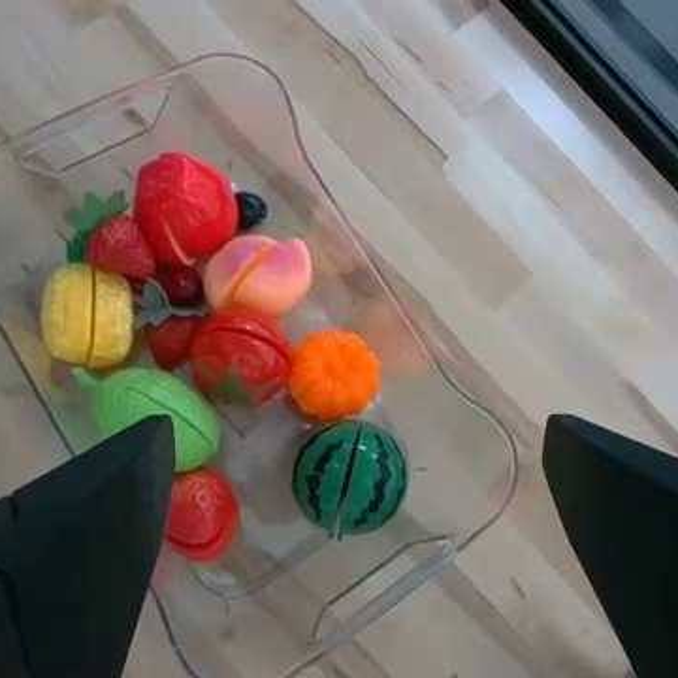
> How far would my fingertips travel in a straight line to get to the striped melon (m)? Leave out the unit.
0.202
